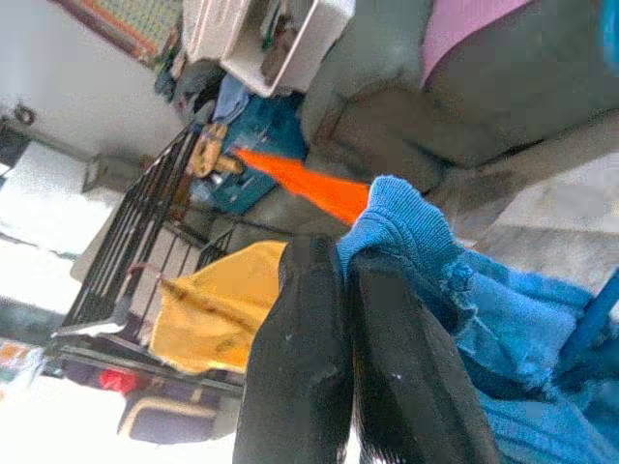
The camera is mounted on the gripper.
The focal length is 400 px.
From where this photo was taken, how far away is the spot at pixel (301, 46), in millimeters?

1144 millimeters

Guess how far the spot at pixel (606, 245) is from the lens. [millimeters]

817 millimeters

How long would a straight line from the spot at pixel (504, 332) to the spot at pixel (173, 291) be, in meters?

0.743 meters

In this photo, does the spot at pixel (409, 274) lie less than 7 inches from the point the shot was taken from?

Yep

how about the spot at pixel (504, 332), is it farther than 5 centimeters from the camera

Yep

